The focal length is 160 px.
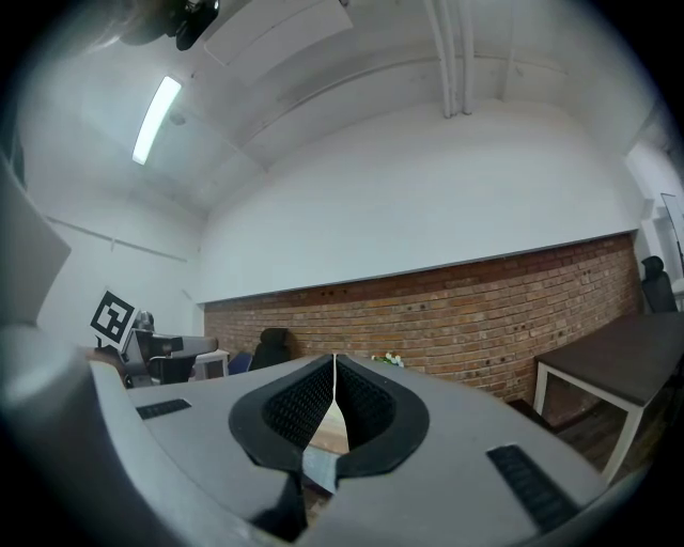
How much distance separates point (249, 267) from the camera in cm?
154.8

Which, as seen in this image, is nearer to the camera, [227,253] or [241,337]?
[241,337]

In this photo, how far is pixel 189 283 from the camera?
2.09m

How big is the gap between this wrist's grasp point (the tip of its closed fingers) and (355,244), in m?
1.03

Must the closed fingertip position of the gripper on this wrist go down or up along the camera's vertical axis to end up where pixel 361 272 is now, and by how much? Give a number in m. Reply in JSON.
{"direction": "up", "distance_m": 0.067}

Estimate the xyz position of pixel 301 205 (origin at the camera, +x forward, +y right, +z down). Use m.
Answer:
(1.393, -0.352, -0.639)

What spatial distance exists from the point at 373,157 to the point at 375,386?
155.0 cm

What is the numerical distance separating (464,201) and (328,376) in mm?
1219

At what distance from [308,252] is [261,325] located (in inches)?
36.58

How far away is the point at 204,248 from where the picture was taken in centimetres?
224.6

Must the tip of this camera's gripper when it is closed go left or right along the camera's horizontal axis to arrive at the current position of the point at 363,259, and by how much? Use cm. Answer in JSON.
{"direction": "right", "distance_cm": 16.3}

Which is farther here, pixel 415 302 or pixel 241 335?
pixel 241 335

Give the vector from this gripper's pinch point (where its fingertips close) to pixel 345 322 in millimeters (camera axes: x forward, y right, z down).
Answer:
(1062, 47, 295)

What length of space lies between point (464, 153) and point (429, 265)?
955 mm

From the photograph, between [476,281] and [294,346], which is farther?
[294,346]

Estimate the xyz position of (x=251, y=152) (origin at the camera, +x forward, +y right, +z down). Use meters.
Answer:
(1.569, -1.097, -1.527)

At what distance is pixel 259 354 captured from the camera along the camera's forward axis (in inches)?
51.11

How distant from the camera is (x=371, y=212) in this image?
1.09 meters

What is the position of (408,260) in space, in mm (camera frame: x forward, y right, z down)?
(931, 415, -91)

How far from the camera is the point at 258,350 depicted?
1.33 m

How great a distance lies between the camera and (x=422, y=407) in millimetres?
49

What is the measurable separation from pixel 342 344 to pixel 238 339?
1331 mm

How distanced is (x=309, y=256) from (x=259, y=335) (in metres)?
1.01

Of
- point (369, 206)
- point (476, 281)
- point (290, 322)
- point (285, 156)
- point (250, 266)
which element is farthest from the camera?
point (285, 156)

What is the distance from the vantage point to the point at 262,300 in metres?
1.58

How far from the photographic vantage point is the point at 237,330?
1683mm

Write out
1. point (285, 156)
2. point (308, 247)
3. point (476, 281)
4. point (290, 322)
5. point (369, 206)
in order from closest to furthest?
point (476, 281)
point (369, 206)
point (308, 247)
point (290, 322)
point (285, 156)
